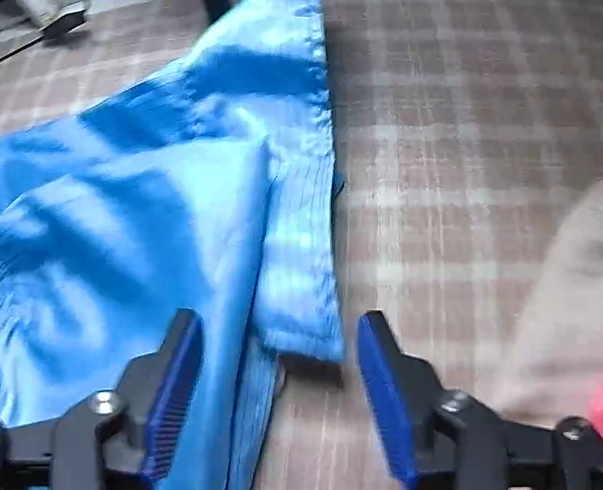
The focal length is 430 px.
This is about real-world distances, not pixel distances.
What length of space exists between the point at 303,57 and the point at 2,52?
0.371 metres

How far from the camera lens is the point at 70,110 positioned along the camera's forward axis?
28.5 cm

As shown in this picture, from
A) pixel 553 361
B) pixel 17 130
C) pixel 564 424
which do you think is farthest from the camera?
pixel 17 130

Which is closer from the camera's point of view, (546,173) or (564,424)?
(564,424)

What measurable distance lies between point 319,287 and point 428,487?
0.114 meters

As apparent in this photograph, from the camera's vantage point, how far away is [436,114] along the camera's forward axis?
0.226 metres

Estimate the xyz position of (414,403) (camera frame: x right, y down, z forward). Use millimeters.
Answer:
(23, 32, 82)

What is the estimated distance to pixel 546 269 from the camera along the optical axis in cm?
18.6

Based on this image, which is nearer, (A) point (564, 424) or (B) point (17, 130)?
(A) point (564, 424)

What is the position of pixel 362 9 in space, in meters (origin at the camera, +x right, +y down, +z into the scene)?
(0.044, -0.161, 0.265)

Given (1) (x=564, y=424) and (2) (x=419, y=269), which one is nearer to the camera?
(1) (x=564, y=424)

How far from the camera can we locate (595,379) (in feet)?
0.502

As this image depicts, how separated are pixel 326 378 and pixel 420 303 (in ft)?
0.179

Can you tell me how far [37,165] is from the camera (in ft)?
0.834

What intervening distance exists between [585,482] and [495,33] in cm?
26.7

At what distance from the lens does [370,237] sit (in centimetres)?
20.8

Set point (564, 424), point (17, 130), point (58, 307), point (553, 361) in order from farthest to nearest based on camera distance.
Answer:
1. point (17, 130)
2. point (58, 307)
3. point (553, 361)
4. point (564, 424)

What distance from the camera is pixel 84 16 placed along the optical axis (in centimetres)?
32.2

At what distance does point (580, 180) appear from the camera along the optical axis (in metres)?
0.198

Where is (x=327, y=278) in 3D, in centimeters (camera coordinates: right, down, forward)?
(1.1, 1.4, 17.8)

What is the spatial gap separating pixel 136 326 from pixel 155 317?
0.61 inches

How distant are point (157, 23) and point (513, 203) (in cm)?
29.1

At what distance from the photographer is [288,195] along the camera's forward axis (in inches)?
7.43
